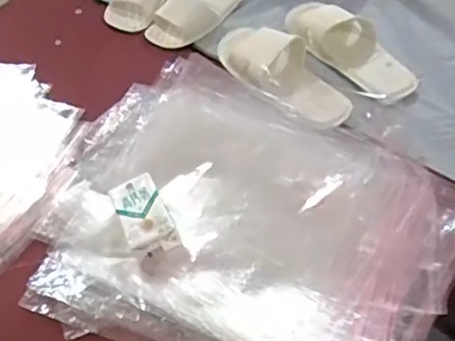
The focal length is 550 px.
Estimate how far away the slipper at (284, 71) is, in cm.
90.6
